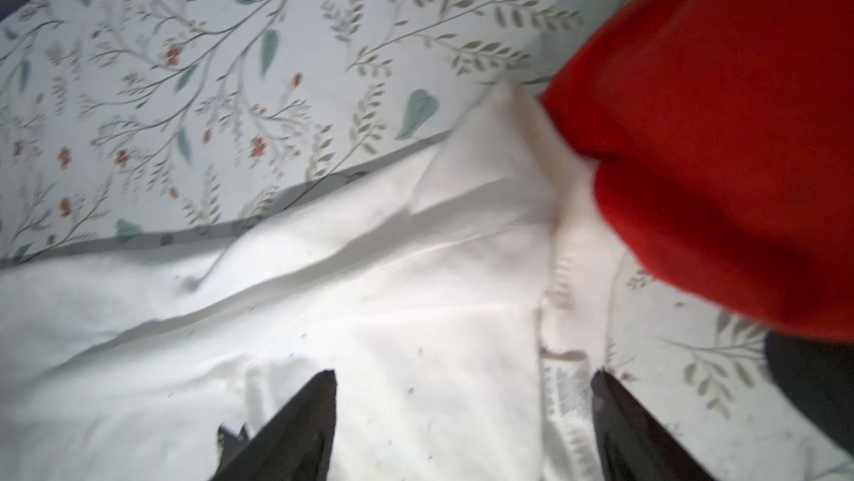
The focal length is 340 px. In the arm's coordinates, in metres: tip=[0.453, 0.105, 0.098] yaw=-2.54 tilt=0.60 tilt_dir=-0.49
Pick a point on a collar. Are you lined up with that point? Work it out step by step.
Collar: pixel (568, 270)
Spot straight below the gripper: (510, 311)
Error right in the image ≈ 0.030 m
Error up in the image ≈ 0.021 m
Image right, in the arm's axes = (cos(yaw), sin(yaw)) = (cos(-2.54), sin(-2.54)) = (-0.824, -0.566)
Image up, in the arm's axes = (-sin(yaw), cos(yaw)) = (0.566, -0.824)
Move = error right · image right + error up · image up = 0.030 · (-0.824, -0.566) + 0.021 · (0.566, -0.824) = (-0.013, -0.034) m
Target = tip + move = (0.453, 0.105) + (-0.013, -0.034) = (0.440, 0.071) m
Length of the move = √((-0.013)² + (-0.034)²) = 0.036 m
Lined up (within 0.02 m)? 0.036 ≥ 0.02, so no
